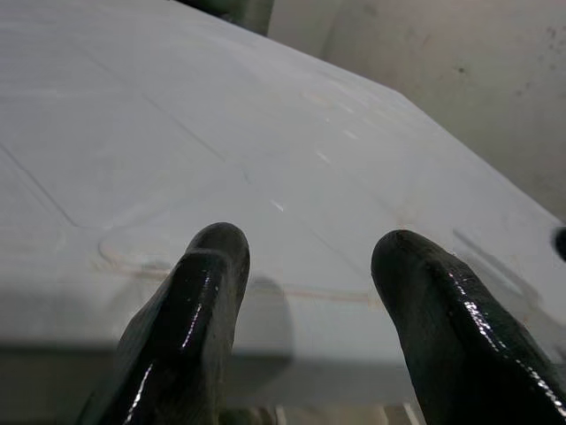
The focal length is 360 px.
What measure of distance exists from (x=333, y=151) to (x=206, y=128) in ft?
0.435

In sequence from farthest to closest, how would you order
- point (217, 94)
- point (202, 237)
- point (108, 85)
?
point (217, 94) > point (108, 85) > point (202, 237)

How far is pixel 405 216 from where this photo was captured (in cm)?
29.1

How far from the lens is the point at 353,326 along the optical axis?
16.0cm

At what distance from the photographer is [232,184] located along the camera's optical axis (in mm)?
216

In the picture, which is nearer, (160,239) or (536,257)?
(160,239)

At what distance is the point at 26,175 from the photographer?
0.493ft

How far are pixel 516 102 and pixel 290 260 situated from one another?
0.950 meters

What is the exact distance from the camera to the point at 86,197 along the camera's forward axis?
0.510 feet

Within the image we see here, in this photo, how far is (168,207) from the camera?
17.3 centimetres

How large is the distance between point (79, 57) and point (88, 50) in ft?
0.082

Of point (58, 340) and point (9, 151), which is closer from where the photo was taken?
point (58, 340)

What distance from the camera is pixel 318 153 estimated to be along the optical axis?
32.6 centimetres

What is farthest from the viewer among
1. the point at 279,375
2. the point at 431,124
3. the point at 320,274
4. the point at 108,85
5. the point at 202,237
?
the point at 431,124

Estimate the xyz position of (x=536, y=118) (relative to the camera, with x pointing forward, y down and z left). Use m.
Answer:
(0.843, -0.233, -0.593)

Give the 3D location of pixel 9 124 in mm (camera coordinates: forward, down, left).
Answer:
(174, -45, 138)

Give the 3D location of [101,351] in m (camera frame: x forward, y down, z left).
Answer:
(0.108, 0.042, 0.057)

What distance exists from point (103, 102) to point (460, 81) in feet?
3.436

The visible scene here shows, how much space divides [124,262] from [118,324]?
0.029 m

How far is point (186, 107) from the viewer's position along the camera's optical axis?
0.285 metres

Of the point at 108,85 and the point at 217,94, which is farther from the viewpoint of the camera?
the point at 217,94

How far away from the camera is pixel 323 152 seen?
1.091 feet

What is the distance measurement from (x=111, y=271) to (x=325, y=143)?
268 mm
